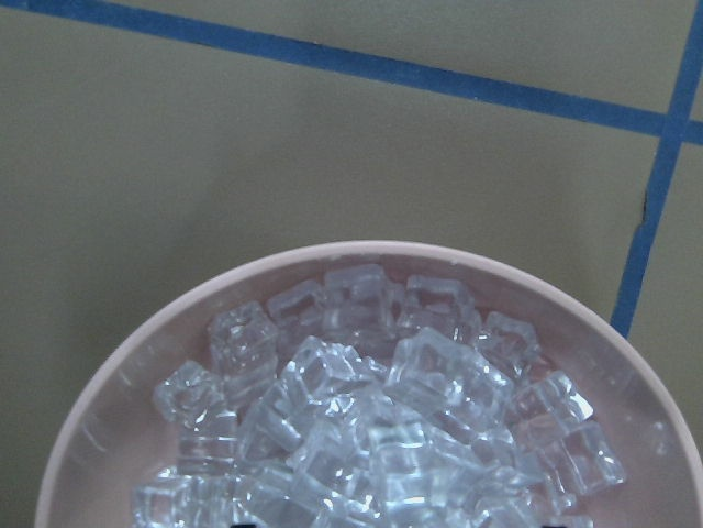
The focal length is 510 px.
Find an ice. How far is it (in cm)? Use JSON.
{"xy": [189, 396], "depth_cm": 19.2}
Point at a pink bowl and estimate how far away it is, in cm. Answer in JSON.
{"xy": [113, 442], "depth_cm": 17.1}
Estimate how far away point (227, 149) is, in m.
0.227
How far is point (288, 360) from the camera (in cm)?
19.1
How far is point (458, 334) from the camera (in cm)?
18.5
